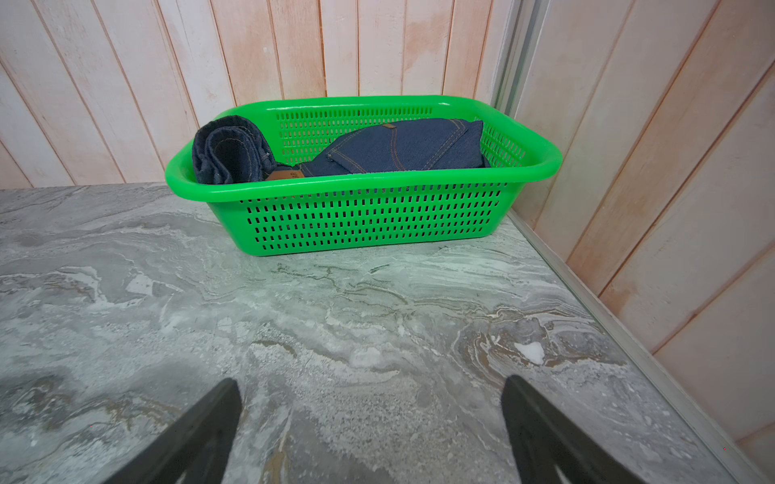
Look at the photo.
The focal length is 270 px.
Measured only along the gripper's pointing direction, how far away from the fingertips is the green basket at (x=399, y=207)?
7.0 inches
In image terms, is the green basket at (x=399, y=207) left of the end effector? (yes/no)
no
